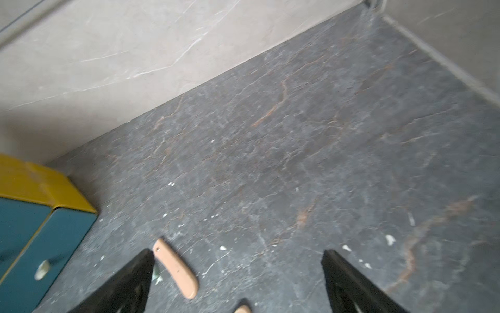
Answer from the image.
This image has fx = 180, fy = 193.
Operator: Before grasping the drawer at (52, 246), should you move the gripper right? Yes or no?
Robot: no
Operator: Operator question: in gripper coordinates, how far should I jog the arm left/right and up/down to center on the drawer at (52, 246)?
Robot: 31.9 centimeters left / 17.0 centimeters down.
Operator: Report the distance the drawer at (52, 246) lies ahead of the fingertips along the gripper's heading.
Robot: 13.6 centimeters forward.
